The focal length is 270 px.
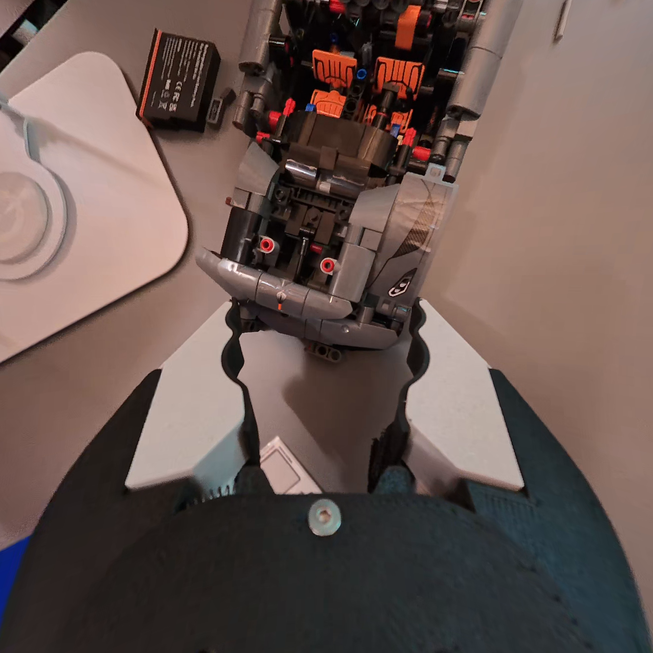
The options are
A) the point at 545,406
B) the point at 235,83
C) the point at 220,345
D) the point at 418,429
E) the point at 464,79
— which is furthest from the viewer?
the point at 235,83

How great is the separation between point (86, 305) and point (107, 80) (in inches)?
6.10

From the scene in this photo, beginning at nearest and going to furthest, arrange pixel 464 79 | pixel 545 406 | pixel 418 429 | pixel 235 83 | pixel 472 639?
pixel 472 639 < pixel 418 429 < pixel 464 79 < pixel 545 406 < pixel 235 83

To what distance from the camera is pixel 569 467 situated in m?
0.061

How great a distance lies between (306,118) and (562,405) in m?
0.200

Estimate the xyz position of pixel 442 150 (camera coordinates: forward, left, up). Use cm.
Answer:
(12.6, -5.3, 8.1)

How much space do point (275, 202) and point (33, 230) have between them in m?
0.178

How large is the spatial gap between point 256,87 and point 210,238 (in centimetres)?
8.6

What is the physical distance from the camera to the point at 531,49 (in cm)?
15.6

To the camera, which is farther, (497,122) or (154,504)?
(497,122)

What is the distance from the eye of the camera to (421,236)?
119mm

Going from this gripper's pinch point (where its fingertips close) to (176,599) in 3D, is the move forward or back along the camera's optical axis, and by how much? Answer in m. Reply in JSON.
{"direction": "back", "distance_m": 0.111}

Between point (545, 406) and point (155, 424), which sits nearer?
point (155, 424)

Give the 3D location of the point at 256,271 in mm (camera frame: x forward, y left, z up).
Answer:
(131, 33, 26)

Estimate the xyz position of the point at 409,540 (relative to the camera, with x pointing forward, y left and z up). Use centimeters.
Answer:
(4.6, -1.4, -3.6)

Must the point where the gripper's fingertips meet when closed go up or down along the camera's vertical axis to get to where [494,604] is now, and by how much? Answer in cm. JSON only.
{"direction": "down", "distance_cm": 5.6}

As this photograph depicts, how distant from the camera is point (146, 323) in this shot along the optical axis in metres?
0.185

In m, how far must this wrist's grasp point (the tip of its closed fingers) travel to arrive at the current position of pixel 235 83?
0.159

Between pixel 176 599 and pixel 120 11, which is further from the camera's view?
pixel 120 11

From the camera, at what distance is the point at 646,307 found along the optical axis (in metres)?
0.146

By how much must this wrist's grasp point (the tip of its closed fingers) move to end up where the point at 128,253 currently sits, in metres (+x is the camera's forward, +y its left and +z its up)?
(0.032, 0.133, 0.034)

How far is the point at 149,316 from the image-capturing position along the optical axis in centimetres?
18.5

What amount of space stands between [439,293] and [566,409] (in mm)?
92

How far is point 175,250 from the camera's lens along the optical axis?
7.07 inches

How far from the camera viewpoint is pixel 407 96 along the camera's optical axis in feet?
0.445

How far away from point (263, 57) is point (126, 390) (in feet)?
0.685

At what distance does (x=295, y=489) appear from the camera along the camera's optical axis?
16.9cm
